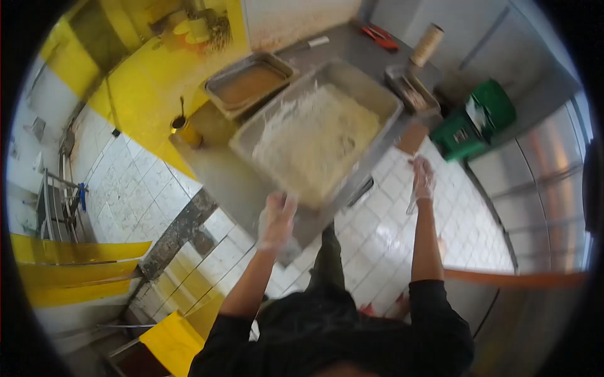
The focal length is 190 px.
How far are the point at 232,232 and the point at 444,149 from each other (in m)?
2.033

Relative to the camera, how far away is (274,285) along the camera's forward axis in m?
1.244

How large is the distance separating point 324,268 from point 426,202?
0.463 m

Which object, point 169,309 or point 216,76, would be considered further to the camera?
point 169,309

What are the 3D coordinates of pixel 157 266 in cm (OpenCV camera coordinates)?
(-113.9, 60.5, 108.4)

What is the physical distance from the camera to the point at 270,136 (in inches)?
24.53

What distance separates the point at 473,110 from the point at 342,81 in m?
1.217

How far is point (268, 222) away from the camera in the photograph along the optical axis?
411mm

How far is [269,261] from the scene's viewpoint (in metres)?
0.393

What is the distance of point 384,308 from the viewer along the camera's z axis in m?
1.191

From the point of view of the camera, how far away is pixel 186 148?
0.591 metres

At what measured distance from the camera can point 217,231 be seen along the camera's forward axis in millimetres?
1263

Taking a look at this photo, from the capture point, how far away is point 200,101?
1.970ft

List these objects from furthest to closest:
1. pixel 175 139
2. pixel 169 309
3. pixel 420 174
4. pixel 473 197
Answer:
1. pixel 473 197
2. pixel 169 309
3. pixel 175 139
4. pixel 420 174

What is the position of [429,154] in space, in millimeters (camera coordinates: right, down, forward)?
(1228, -339, 1588)

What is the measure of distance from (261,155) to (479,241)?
2239 millimetres

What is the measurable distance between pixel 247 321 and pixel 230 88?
29.28 inches

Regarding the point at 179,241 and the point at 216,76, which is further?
the point at 179,241

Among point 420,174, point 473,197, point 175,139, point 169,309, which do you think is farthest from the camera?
point 473,197

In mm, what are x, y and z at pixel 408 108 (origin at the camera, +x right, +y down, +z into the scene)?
(456, -348, 703)

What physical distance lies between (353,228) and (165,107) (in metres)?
1.322

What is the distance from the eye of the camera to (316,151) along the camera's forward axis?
0.655m
